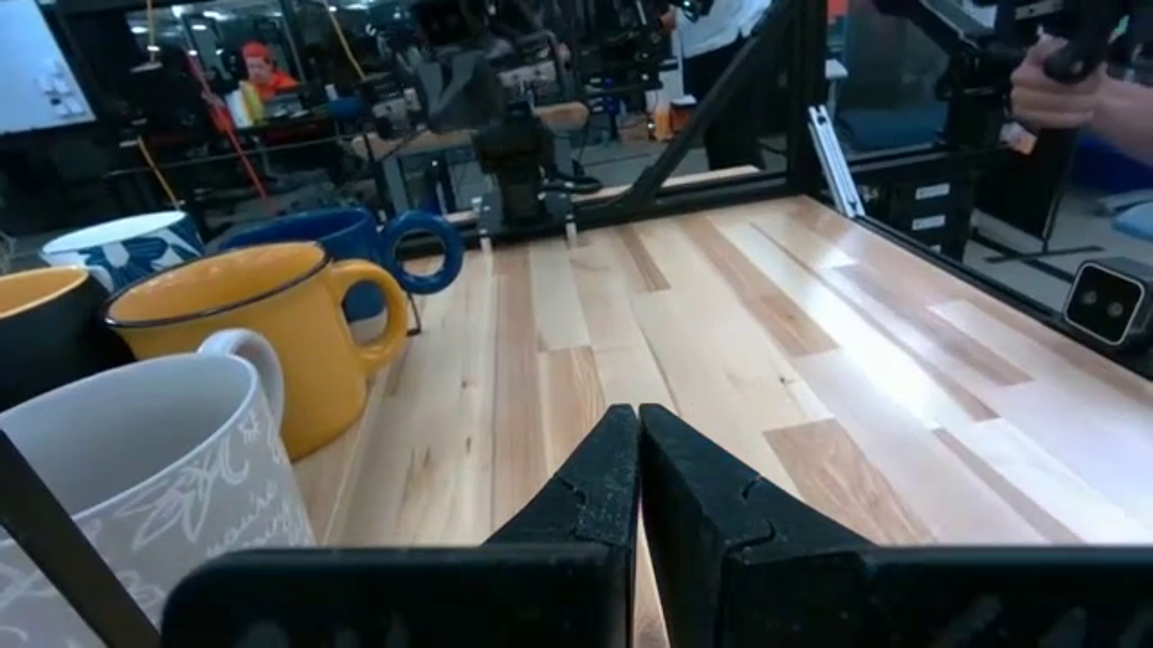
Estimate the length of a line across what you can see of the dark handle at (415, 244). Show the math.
Actual span ≈ 6.6 cm
Edges: (390, 219), (452, 280)
Span in the image = sqrt((452 - 390)^2 + (280 - 219)^2) = 87 px
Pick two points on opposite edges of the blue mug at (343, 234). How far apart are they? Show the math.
Actual span ≈ 14.8 cm
Edges: (274, 219), (462, 262)
Span in the image = sqrt((462 - 274)^2 + (262 - 219)^2) = 193 px
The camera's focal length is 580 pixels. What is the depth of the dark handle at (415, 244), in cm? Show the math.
Depth = focal length * actual span / span in the image = 580 * 6.6 / 87 = 44.0 cm
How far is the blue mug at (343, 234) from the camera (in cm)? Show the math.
Depth = focal length * actual span / span in the image = 580 * 14.8 / 193 = 44.5 cm
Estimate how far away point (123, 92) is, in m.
3.945
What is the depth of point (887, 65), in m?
2.924
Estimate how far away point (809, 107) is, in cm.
72.5
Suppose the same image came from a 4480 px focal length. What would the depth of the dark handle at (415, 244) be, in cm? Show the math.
Depth = focal length * actual span / span in the image = 4480 * 6.6 / 87 = 339.9 cm
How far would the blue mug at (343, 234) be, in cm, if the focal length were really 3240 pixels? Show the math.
Depth = focal length * actual span / span in the image = 3240 * 14.8 / 193 = 248.5 cm
